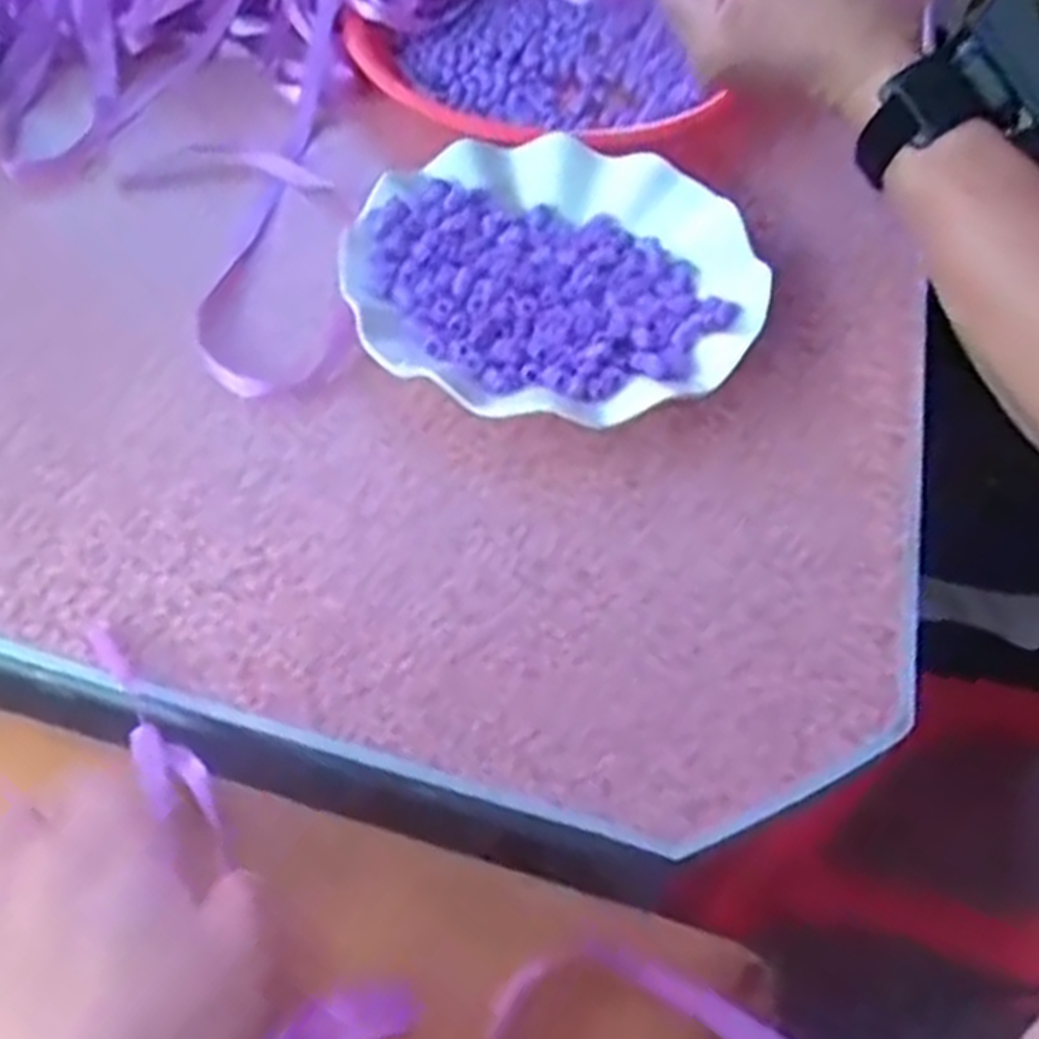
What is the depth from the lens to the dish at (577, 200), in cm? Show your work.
Opposite edges: (338, 279), (773, 279)
Real size across the view ≈ 19.4 cm
Apparent size = 773 − 338 = 435 px
Focal length ≈ 1060 px
Distance = focal length × real size / apparent size = 1060 × 19.4 / 435 = 47.3 cm
